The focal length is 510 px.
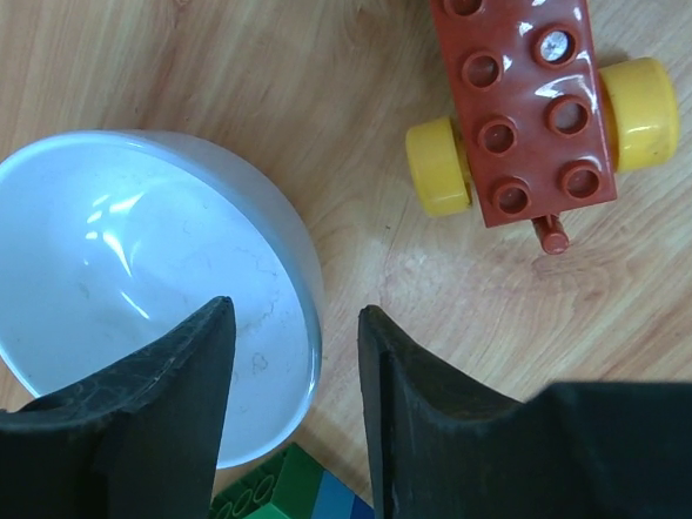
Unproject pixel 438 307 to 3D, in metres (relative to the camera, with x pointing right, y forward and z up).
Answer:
(0.032, 0.179, -0.017)

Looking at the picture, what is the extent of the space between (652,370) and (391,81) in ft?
0.423

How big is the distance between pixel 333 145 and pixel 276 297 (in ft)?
0.181

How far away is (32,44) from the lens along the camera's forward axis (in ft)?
0.540

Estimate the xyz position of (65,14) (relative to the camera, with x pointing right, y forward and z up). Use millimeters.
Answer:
(-93, 158, 81)

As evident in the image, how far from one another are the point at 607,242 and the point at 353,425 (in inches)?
4.70

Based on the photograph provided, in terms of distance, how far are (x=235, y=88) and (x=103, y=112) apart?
5.1cm

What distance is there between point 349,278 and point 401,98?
65mm

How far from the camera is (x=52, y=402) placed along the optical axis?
72 mm

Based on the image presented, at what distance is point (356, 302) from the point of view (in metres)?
0.185

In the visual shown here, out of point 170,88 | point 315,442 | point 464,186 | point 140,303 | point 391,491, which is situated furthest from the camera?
point 315,442

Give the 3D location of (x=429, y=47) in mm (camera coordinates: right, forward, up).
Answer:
(24, 144, 60)

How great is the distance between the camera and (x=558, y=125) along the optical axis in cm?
11.9

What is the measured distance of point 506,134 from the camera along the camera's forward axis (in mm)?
122

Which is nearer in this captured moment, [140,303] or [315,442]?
[140,303]

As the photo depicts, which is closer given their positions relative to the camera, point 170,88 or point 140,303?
point 170,88

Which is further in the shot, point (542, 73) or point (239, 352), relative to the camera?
point (239, 352)

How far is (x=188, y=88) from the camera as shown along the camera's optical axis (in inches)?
6.36

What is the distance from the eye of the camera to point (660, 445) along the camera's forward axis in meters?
0.033

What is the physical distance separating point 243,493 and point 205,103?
167mm

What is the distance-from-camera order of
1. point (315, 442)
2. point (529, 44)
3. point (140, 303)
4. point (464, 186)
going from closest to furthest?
1. point (529, 44)
2. point (464, 186)
3. point (140, 303)
4. point (315, 442)

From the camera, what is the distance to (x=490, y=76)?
0.117 meters

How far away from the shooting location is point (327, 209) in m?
0.171
